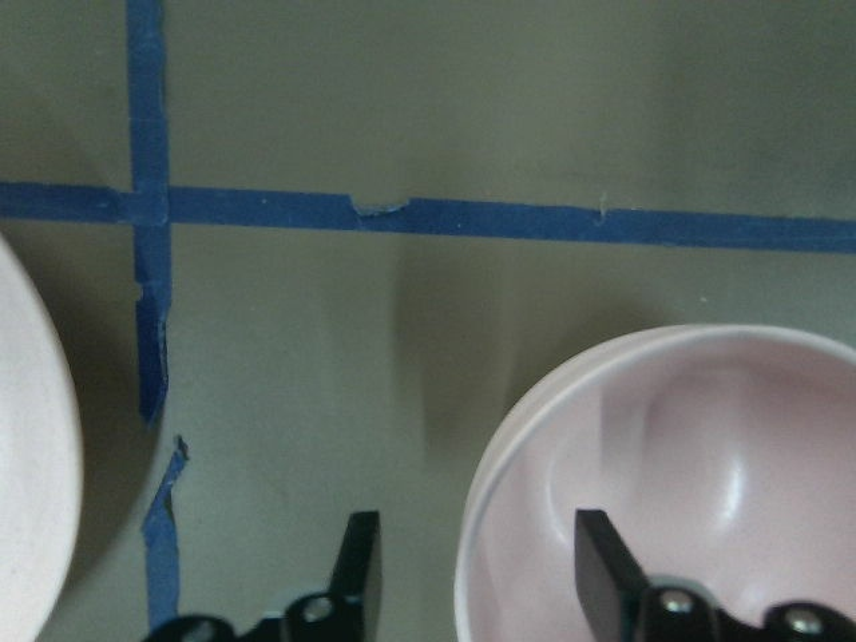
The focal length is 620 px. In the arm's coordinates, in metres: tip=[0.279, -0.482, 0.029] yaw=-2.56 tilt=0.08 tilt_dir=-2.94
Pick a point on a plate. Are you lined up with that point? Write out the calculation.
Plate: at (40, 427)
Where the gripper would land: (476, 546)
Error right in the picture ≈ -0.112 m
Error up in the picture ≈ 0.032 m
Picture right, in the arm's axes = (cos(yaw), sin(yaw)) = (cos(-2.56), sin(-2.56)) = (-0.836, -0.549)
Picture up, in the arm's axes = (-sin(yaw), cos(yaw)) = (0.549, -0.836)
Move = error right × picture right + error up × picture up = -0.112 × (-0.836, -0.549) + 0.032 × (0.549, -0.836) = (0.111, 0.035) m
New position = tip + move = (0.279, -0.482) + (0.111, 0.035) = (0.390, -0.447) m
Length of the move = √(0.111² + 0.035²) = 0.116 m
Lined up (within 0.02 m)? 0.116 ≥ 0.02, so no
